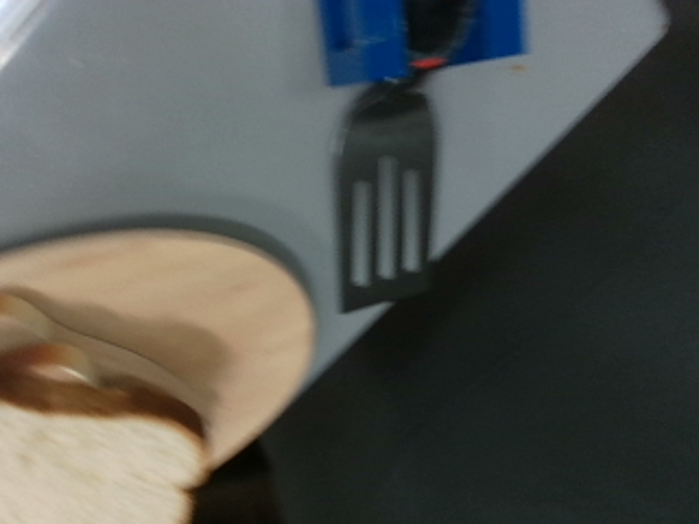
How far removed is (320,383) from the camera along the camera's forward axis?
514 mm

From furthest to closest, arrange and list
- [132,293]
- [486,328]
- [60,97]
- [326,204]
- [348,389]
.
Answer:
[348,389] → [486,328] → [326,204] → [132,293] → [60,97]

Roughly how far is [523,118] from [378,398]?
0.847 feet

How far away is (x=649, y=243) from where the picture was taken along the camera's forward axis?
40.9 centimetres

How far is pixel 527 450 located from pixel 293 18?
275 mm

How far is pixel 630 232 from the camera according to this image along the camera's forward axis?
16.58 inches

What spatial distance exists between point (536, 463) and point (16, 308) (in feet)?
0.93

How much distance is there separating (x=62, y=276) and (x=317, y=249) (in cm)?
9.3

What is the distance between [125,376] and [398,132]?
0.13 m

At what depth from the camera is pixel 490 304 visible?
1.492ft

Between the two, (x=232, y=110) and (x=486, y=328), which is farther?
(x=486, y=328)

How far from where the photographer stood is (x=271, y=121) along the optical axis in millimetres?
228

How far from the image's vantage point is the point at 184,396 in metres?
0.23

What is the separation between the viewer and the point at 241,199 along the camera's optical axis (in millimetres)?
239

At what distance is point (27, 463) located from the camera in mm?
192

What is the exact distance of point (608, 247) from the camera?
424mm

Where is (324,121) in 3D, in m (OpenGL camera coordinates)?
(-0.013, 0.049, -0.235)

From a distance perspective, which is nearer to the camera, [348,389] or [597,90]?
[597,90]

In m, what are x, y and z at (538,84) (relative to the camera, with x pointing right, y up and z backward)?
(0.069, 0.068, -0.260)

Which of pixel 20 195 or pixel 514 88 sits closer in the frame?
pixel 20 195

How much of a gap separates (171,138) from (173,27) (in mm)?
35

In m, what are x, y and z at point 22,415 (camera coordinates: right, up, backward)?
(-0.092, -0.043, -0.183)

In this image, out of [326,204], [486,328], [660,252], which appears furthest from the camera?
[486,328]
